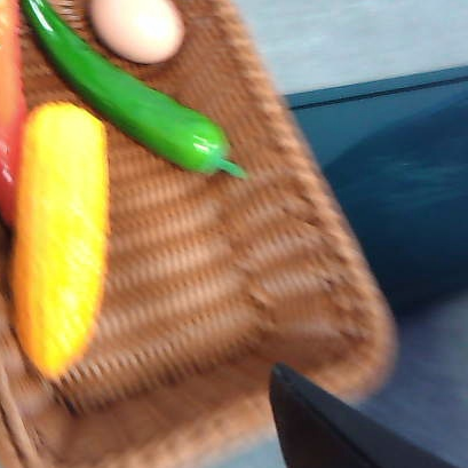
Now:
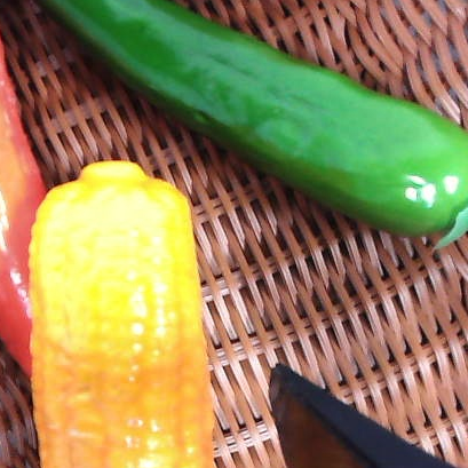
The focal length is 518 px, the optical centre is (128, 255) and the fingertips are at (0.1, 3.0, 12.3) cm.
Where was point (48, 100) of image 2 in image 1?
[32, 87]
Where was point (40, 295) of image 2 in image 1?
[33, 150]
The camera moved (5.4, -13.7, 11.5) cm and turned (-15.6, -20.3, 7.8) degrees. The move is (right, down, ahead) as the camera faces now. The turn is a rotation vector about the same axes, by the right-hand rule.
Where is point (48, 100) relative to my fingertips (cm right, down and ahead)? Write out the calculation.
Match in image 1: (32, 87)
Lens distortion: small
Corrected for the turn = (32, 87) rotated by (15.6, 20.3, -7.8) degrees = (182, -82)
Parallax in y = -82 - 100 = -182 px
Pixels from centre = -82 - 255 = -337 px
Depth = (focal length · move down - pixels from centre · move ahead) / parallax = (518 · (-13.7) - (-337) · 11.5) / (-182) = (-7096.6 - (-3875.5)) / (-182) = -3221.1 / (-182) = 17.7 cm
Right of the camera = (x - centre x) · depth / focal length = (48 - 128) · 17.7 / 518 = -2.7 cm
Down from the camera = (y - centre y) · depth / focal length = (100 - 255) · 17.7 / 518 = -5.3 cm
Offset = (right, down, depth) - fingertips = (-2.7, -5.3, 17.7) - (0.1, 3.0, 12.3) = (-2.8, -8.3, 5.4) cm
Is that point where the fingertips would close? no
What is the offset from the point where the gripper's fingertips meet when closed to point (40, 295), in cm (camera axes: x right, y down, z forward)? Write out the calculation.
Match in image 1: (33, 150)
Lens distortion: small
Corrected for the turn = (33, 150) rotated by (15.6, 20.3, -7.8) degrees = (194, -7)
Parallax in y = -7 - 295 = -302 px
Pixels from centre = -7 - 255 = -262 px
Depth = (focal length · move down - pixels from centre · move ahead) / parallax = (518 · (-13.7) - (-262) · 11.5) / (-302) = (-7096.6 - (-3013)) / (-302) = -4083.6 / (-302) = 13.5 cm
Right of the camera = (x - centre x) · depth / focal length = (40 - 128) · 13.5 / 518 = -2.3 cm
Down from the camera = (y - centre y) · depth / focal length = (295 - 255) · 13.5 / 518 = 1.0 cm
Offset = (right, down, depth) - fingertips = (-2.3, 1.0, 13.5) - (0.1, 3.0, 12.3) = (-2.4, -2.0, 1.2) cm
Is that point where the fingertips would close? no
